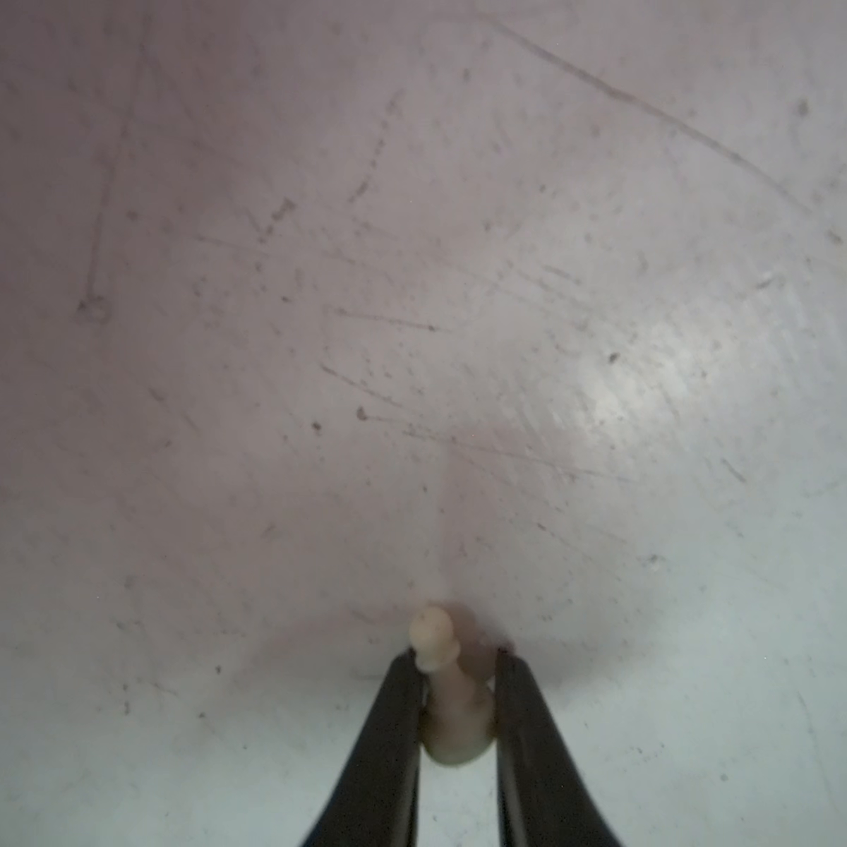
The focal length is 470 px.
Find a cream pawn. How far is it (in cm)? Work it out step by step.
Location: (453, 710)
Endpoints: (444, 609), (462, 763)
Size in pixels = √((462 − 444)² + (763 − 609)²) = 155 px
Actual size ≈ 2.9 cm
Distance = focal length × actual size / size in pixels = 470 × 2.9 / 155 = 8.8 cm
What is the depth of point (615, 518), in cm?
8.6
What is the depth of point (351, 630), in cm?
9.2
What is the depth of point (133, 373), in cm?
7.5
